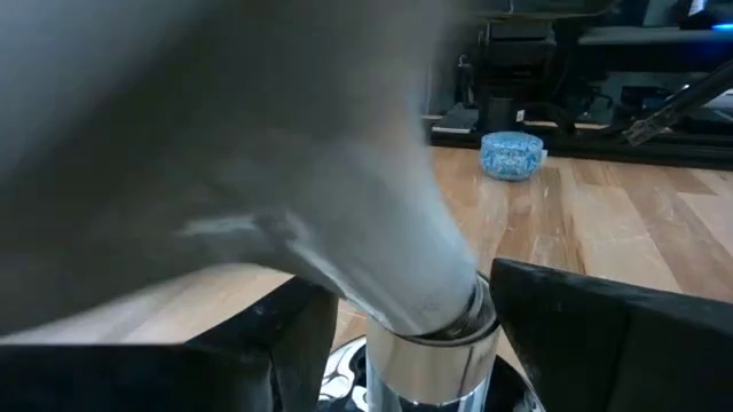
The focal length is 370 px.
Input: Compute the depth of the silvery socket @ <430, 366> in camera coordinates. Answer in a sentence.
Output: From where the picture was taken, the silvery socket @ <430, 366> is about 9.5 cm away.
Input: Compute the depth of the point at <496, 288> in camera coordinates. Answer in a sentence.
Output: From where the picture was taken, the point at <496, 288> is about 9.3 cm away.
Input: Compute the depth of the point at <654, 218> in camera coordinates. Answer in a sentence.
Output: From where the picture was taken, the point at <654, 218> is about 30.4 cm away.
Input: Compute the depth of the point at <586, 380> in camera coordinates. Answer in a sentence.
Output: From where the picture was taken, the point at <586, 380> is about 6.5 cm away.
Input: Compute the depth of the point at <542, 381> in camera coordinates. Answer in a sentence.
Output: From where the picture was taken, the point at <542, 381> is about 7.7 cm away.
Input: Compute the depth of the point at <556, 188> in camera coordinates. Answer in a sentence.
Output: From where the picture was taken, the point at <556, 188> is about 36.4 cm away.
